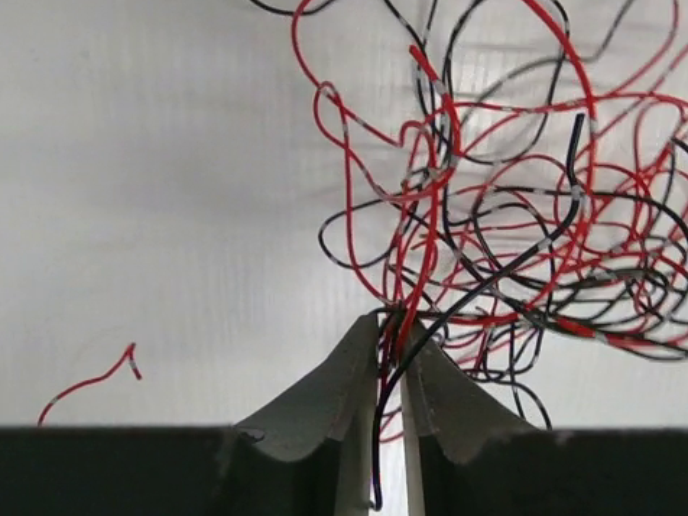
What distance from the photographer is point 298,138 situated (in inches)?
8.09

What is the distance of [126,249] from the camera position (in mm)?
217

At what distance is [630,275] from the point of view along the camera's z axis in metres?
0.223

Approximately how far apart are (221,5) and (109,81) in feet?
0.152

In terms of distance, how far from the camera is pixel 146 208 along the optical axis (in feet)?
0.696

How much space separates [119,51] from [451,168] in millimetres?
121

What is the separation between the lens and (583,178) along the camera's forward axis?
21.1 cm

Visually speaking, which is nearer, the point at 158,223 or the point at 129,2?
the point at 129,2

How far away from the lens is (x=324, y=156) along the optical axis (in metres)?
0.208

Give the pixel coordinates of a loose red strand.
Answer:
(90, 383)

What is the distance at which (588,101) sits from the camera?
20.3cm

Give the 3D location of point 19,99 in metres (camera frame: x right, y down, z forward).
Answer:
(-0.109, -0.053, 0.199)

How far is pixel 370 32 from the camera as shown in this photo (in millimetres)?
195

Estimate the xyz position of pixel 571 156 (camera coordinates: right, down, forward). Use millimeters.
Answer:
(84, -38, 204)

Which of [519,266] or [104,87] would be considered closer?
[104,87]

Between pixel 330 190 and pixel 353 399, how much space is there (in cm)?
12.9

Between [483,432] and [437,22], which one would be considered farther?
[437,22]

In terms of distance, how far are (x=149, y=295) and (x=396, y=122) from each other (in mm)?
114
